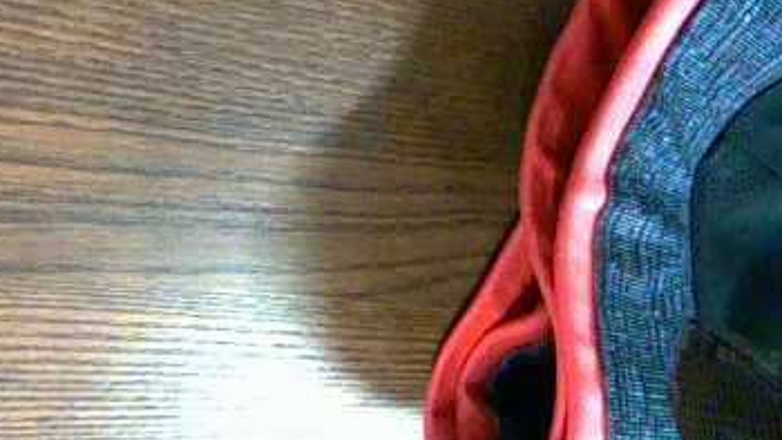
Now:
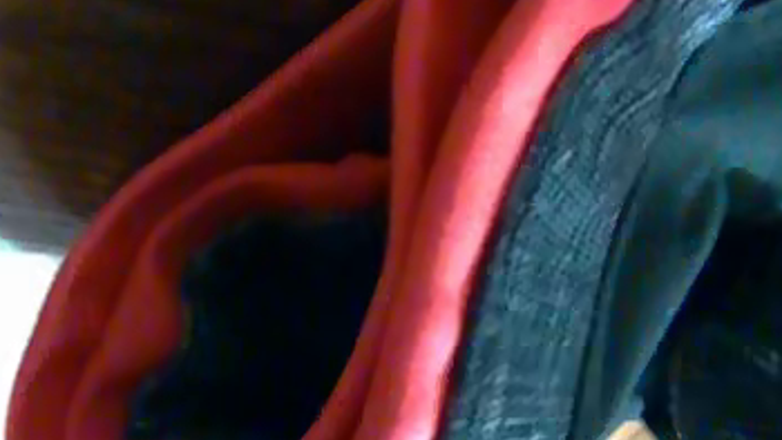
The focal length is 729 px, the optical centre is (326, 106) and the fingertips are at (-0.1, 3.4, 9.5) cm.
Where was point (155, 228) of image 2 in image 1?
[463, 375]
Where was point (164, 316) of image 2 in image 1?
[483, 417]
